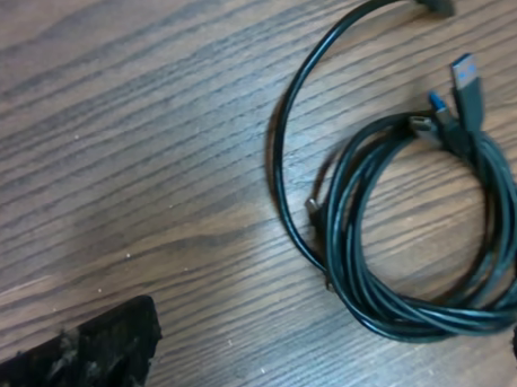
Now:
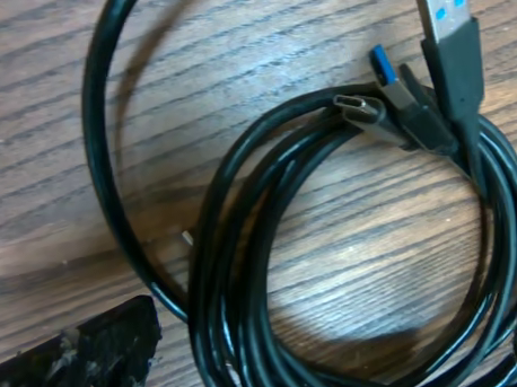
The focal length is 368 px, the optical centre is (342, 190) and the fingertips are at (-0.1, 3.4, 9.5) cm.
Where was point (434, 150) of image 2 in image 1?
[458, 152]
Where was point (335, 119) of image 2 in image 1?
[400, 132]
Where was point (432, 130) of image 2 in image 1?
[458, 139]
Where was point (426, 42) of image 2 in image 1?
[454, 89]
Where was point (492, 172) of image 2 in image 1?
[491, 168]
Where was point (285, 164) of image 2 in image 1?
[372, 164]
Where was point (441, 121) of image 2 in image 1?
[463, 133]
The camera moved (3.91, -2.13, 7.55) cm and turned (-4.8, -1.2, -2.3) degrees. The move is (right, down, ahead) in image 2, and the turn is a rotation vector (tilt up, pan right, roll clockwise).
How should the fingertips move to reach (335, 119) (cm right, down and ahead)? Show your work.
In image 1: (400, 132)
Lens distortion: small
Corrected for the turn = (400, 132) rotated by (4.8, 1.2, 2.3) degrees = (412, 102)
Disparity in x = 412 − 335 = 77 px
Pixels from centre = 412 − 342 = 70 px
Depth = (focal length × move right − pixels from centre × move ahead) ÷ disparity = (368 × 3.91 − 70 × 7.55) ÷ 77 = (1438.88 − 528.5) ÷ 77 = 910.38 ÷ 77 = 11.8 cm
Right of the camera = (x − centre x) × depth ÷ focal length = (335 − 342) × 11.8 ÷ 368 = -0.2 cm
Down from the camera = (y − centre y) × depth ÷ focal length = (119 − 190) × 11.8 ÷ 368 = -2.3 cm
From the fingertips = (right, down, depth) − fingertips = (-0.2, -2.3, 11.8) − (-0.1, 3.4, 9.5) = (-0.1, -5.7, 2.3) cm
Between the fingers? no
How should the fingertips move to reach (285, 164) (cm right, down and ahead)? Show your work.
In image 1: (372, 164)
Lens distortion: small
Corrected for the turn = (372, 164) rotated by (4.8, 1.2, 2.3) degrees = (382, 134)
Disparity in x = 382 − 285 = 97 px
Pixels from centre = 382 − 342 = 40 px
Depth = (focal length × move right − pixels from centre × move ahead) ÷ disparity = (368 × 3.91 − 40 × 7.55) ÷ 97 = (1438.88 − 302) ÷ 97 = 1136.88 ÷ 97 = 11.7 cm
Right of the camera = (x − centre x) × depth ÷ focal length = (285 − 342) × 11.7 ÷ 368 = -1.8 cm
Down from the camera = (y − centre y) × depth ÷ focal length = (164 − 190) × 11.7 ÷ 368 = -0.8 cm
From the fingertips = (right, down, depth) − fingertips = (-1.8, -0.8, 11.7) − (-0.1, 3.4, 9.5) = (-1.7, -4.2, 2.2) cm
Between the fingers? no
